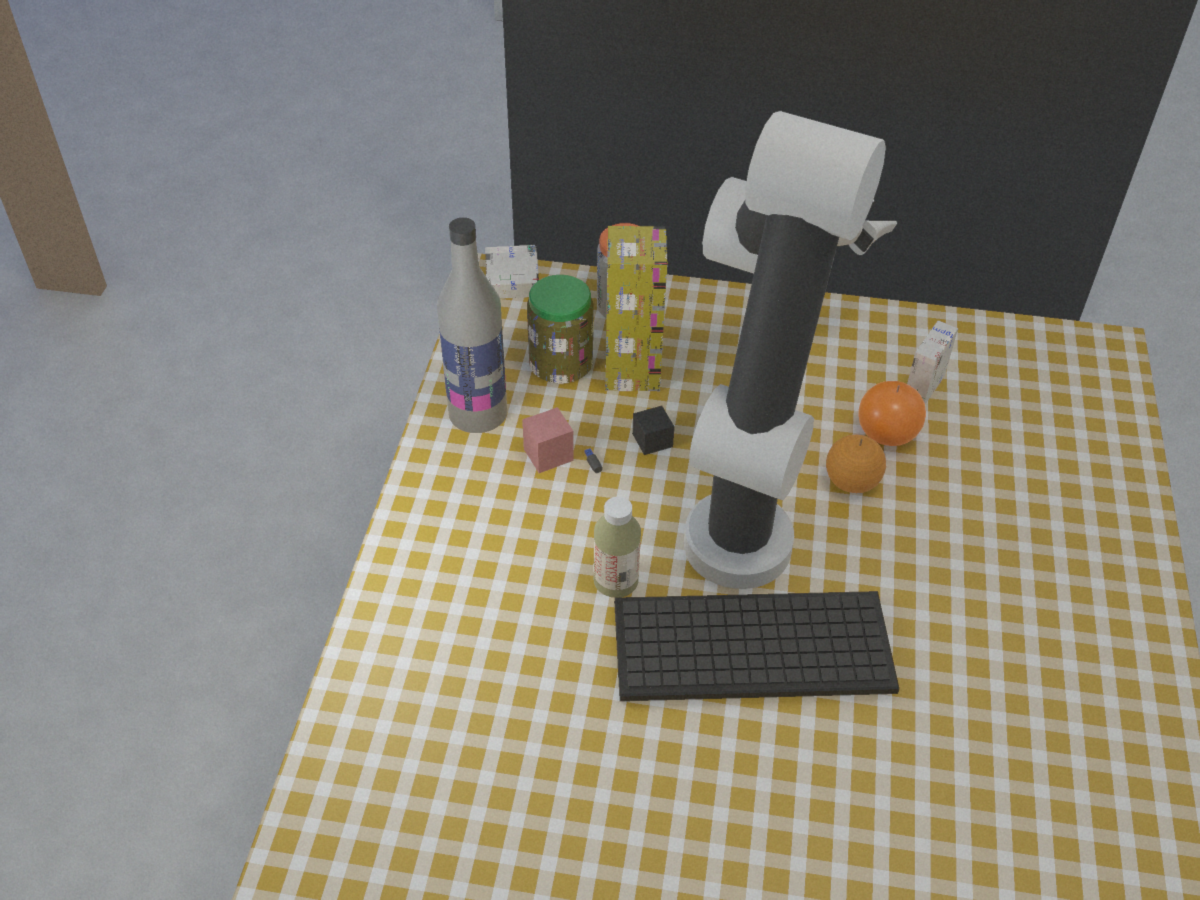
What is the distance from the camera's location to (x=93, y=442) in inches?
100.42

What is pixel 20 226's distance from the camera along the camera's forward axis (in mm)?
2723

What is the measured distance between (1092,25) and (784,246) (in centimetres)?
88.0

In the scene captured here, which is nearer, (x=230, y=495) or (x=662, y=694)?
(x=662, y=694)

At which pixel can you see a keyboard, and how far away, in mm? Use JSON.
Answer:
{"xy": [752, 646], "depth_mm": 1444}

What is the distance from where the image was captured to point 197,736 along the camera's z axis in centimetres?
211.8

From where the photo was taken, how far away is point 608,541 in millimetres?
1440

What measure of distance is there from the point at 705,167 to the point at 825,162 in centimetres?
94.6

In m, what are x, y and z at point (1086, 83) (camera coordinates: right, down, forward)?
(0.710, -0.535, 1.923)

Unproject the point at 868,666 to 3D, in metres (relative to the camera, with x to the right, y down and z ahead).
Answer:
(0.292, 0.235, 1.431)

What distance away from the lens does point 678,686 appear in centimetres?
141.2

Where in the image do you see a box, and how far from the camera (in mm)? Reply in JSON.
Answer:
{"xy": [932, 359], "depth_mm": 1657}

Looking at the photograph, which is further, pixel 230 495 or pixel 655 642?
pixel 230 495

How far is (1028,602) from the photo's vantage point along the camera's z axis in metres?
1.508

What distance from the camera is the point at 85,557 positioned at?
2.361m

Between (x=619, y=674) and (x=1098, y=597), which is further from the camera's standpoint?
(x=1098, y=597)

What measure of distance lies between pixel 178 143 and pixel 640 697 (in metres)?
2.344

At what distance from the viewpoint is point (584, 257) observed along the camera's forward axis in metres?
2.316

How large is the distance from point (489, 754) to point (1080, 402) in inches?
35.78
